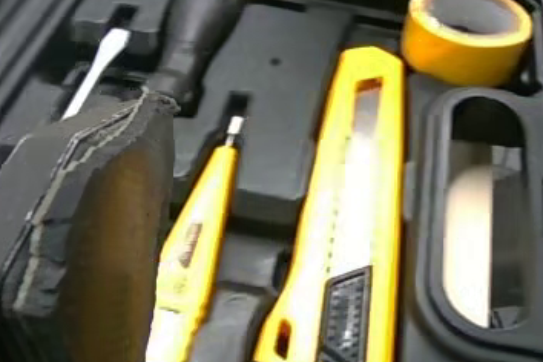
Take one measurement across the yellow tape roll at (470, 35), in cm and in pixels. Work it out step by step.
Physical size ≈ 4.3 cm
Opposite edges: (407, 20), (525, 48)
Apparent size = sqrt((525 - 407)^2 + (48 - 20)^2) = 121 px
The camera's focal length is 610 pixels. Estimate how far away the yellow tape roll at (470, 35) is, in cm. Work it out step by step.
Distance from the camera = focal length * physical size / apparent size = 610 * 4.3 / 121 = 21.7 cm
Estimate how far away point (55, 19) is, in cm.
21.4
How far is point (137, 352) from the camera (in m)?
0.079
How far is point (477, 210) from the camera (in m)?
0.208
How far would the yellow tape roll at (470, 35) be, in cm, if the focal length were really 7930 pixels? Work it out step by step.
Distance from the camera = focal length * physical size / apparent size = 7930 * 4.3 / 121 = 281.8 cm
